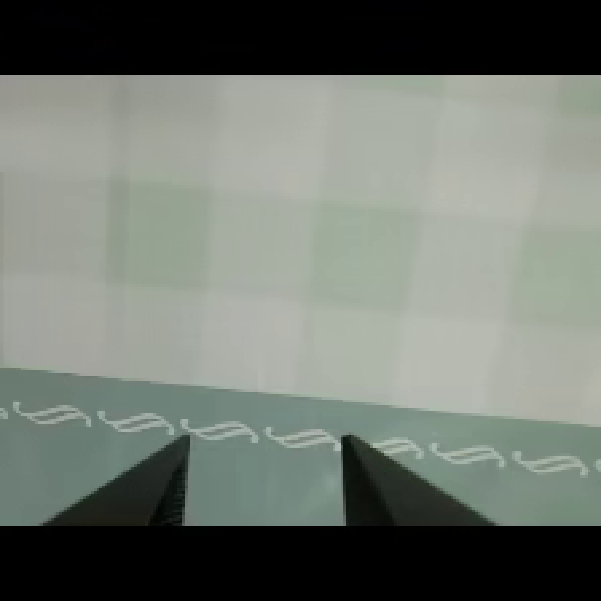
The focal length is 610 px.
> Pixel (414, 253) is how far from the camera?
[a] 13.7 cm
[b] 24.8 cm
b
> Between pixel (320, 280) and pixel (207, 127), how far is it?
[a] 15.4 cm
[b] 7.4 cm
b
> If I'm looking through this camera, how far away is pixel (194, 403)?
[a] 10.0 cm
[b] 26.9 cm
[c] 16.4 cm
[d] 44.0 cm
b
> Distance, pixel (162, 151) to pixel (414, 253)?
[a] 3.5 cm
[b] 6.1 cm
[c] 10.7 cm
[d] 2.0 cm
c
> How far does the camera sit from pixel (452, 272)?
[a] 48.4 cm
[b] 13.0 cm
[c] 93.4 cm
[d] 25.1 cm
d
